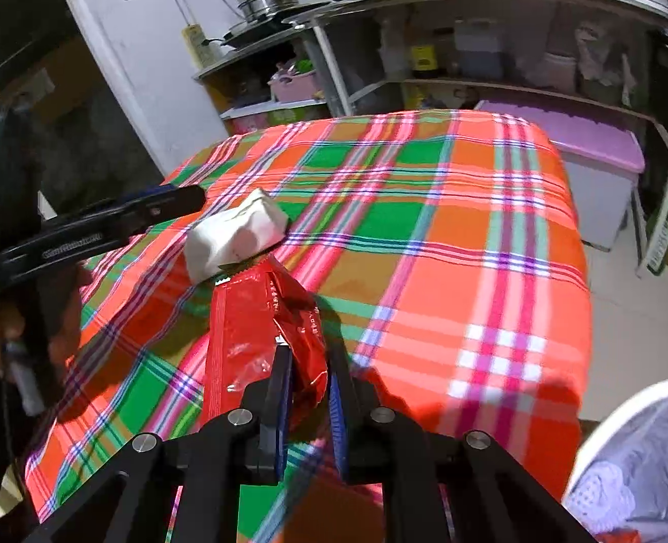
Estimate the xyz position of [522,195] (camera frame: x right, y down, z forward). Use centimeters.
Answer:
(14.6, -5.8, 20.3)

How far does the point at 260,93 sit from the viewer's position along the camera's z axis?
116.5 cm

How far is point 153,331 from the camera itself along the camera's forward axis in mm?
219

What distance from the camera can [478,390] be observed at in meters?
0.124

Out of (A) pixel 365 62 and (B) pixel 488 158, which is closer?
(B) pixel 488 158

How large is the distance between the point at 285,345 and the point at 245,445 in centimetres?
5.1

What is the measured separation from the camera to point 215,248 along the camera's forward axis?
228mm

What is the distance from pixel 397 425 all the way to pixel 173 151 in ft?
4.972

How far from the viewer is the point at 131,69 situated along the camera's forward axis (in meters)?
0.922

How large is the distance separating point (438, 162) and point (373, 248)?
122mm

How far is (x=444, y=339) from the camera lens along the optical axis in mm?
148

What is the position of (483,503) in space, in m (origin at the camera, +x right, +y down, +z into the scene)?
(0.032, 0.046, 0.045)

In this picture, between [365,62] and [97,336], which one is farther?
[365,62]

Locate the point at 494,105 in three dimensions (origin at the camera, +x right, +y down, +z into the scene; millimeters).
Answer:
(519, -520, 789)

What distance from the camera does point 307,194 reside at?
0.959 ft

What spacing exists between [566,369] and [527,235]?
0.095 m

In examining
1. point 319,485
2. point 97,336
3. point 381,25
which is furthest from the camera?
point 381,25

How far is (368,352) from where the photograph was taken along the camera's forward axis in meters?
0.157

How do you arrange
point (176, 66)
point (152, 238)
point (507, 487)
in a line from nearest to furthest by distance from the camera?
point (507, 487)
point (152, 238)
point (176, 66)

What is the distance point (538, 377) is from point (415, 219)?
0.140 meters

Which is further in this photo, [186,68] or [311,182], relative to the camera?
[186,68]

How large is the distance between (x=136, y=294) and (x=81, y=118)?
2.700 m

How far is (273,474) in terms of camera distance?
59 mm
